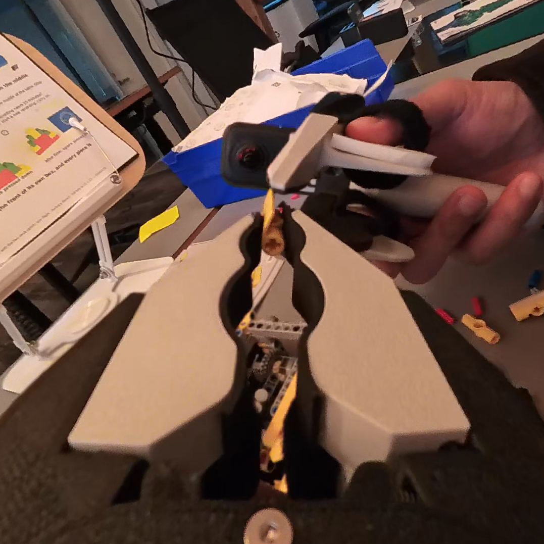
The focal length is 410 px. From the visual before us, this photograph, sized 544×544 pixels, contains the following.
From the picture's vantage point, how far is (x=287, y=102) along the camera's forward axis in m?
0.531

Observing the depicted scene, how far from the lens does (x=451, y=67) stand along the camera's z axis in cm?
60.8

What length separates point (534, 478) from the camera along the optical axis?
6.1 centimetres

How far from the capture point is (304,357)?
0.262 feet

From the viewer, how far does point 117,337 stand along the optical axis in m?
0.084

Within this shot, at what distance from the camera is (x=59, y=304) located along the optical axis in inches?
98.27

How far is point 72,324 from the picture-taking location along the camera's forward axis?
546mm

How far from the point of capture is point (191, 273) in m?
0.102
